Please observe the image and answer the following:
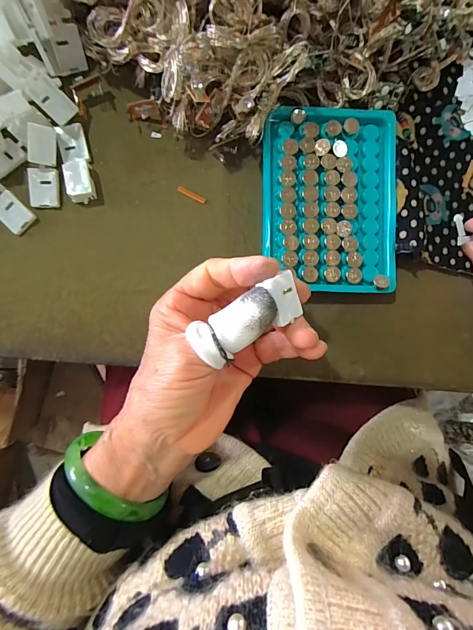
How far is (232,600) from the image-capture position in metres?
0.156

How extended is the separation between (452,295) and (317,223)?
124 mm

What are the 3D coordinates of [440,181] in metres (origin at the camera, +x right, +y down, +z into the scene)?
(0.157, -0.103, 0.267)

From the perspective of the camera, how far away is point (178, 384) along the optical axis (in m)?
0.180

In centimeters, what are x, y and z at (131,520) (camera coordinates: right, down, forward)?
(-6.4, 12.7, 21.3)

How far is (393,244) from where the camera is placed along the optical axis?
0.251 meters

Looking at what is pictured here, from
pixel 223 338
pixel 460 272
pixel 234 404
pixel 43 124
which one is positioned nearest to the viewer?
pixel 223 338

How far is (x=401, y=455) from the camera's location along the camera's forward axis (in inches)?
12.34

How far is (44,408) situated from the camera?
0.752 meters

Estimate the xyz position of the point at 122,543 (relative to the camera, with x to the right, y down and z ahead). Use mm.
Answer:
(-69, 139, 210)

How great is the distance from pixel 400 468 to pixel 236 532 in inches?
6.77

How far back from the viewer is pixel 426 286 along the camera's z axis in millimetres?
269

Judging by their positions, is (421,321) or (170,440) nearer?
(170,440)

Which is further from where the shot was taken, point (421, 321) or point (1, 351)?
point (421, 321)

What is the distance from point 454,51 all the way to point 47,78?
29.3 cm

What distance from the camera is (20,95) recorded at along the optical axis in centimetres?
22.5

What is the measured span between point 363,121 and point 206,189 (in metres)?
0.124

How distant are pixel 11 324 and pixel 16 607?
0.174 meters

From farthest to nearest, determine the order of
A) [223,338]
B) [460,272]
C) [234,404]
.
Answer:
[460,272] > [234,404] > [223,338]

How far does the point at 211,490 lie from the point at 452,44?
37.9 cm

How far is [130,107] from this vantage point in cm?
24.9

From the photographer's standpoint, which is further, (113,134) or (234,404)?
(113,134)

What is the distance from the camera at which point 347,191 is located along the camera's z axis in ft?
0.807
